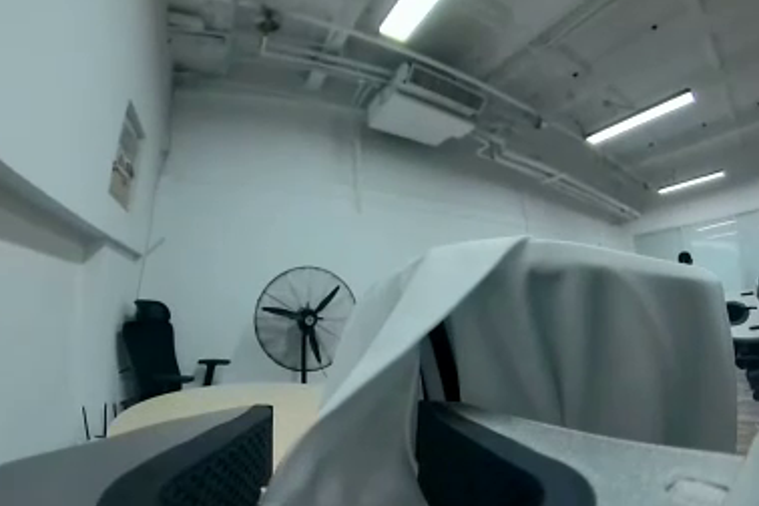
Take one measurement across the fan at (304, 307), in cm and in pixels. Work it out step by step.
True span ≈ 81.4 cm
Edges: (281, 366), (320, 267)
Span in the image = √((320 - 281)² + (366 - 267)²) = 106 px
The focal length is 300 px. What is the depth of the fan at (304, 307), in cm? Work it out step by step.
Depth = focal length · true span / span in the image = 300 · 81.4 / 106 = 230.4 cm
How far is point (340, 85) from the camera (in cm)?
281.8
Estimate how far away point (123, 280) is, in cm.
172.0
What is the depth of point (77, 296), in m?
1.174
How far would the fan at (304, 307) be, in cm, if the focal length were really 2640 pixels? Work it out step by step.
Depth = focal length · true span / span in the image = 2640 · 81.4 / 106 = 2027.3 cm
